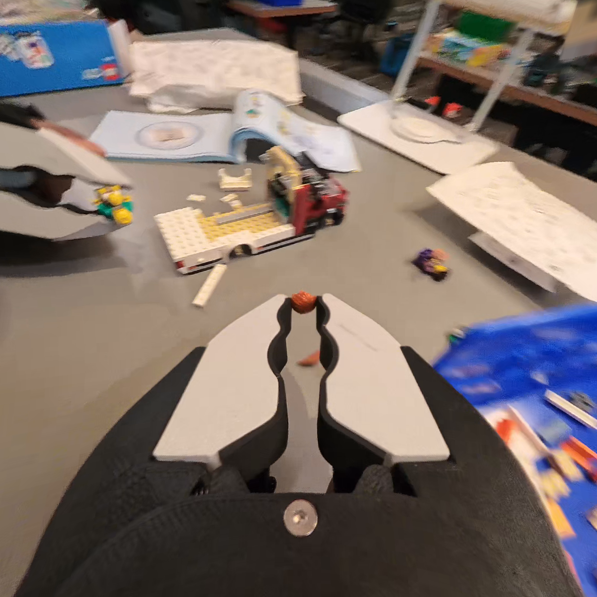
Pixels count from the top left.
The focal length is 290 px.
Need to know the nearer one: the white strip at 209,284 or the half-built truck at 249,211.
The white strip is the nearer one.
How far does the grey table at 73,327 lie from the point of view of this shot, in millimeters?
Depth: 226 mm.
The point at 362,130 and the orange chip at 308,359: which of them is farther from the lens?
The point at 362,130, it's more distant.
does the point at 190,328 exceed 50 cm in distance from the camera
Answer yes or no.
no
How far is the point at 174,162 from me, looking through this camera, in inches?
Roughly 15.2 in from the viewpoint.
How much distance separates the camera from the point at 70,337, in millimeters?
I'd estimate 221 mm.
